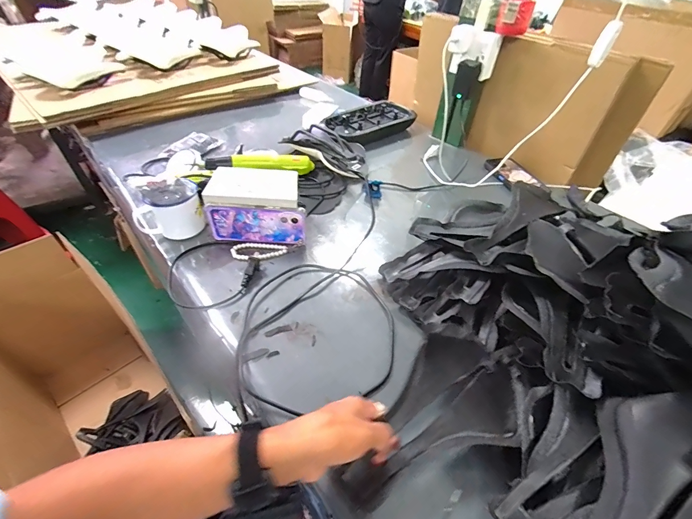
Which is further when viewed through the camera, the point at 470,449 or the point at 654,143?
the point at 654,143

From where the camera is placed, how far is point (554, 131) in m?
0.815

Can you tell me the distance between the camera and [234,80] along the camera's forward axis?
3.454ft

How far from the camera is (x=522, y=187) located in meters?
0.517

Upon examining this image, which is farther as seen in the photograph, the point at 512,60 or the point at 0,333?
the point at 0,333

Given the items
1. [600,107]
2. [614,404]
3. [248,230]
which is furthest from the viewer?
[600,107]

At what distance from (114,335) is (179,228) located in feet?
3.464

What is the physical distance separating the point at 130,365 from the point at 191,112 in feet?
3.183

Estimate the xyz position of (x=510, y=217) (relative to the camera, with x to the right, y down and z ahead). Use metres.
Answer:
(0.237, -0.061, 0.470)

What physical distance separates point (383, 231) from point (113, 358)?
137.4cm

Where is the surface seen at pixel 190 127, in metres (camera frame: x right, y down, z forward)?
(-0.477, -0.405, 0.997)

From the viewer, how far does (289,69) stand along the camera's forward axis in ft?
3.760

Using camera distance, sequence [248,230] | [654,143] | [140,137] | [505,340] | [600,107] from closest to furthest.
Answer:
[505,340]
[248,230]
[600,107]
[140,137]
[654,143]

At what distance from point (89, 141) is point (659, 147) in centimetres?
249.7

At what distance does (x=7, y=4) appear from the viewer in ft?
5.307

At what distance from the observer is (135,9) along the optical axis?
1.255 meters

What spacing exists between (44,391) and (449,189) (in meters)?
1.680

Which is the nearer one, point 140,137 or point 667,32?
point 140,137

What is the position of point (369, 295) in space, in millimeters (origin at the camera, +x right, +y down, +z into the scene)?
(38, 57, 523)

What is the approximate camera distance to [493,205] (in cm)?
56.6

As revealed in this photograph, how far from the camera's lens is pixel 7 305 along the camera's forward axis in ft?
3.477

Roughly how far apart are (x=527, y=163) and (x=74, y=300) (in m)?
1.544

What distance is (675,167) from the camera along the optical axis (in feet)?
5.609
